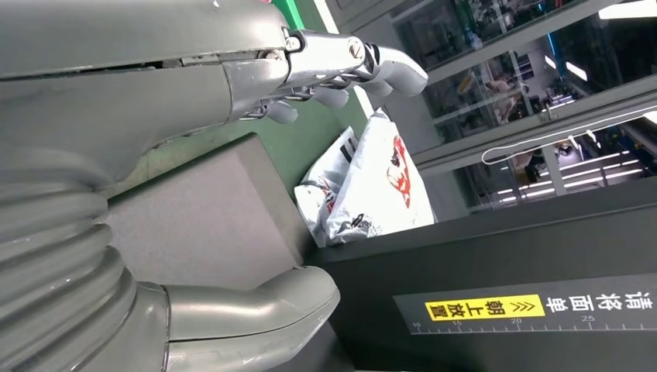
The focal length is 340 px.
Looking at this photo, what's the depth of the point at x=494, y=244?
Looks like 0.253 m.
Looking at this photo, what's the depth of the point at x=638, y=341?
Looks like 0.238 m.
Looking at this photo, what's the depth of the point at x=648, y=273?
Looks like 0.217 m.
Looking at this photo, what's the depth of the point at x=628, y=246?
Looks like 0.215 m.
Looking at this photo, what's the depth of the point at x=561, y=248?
Looks like 0.233 m.
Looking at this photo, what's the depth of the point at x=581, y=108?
Looks like 2.303 m.
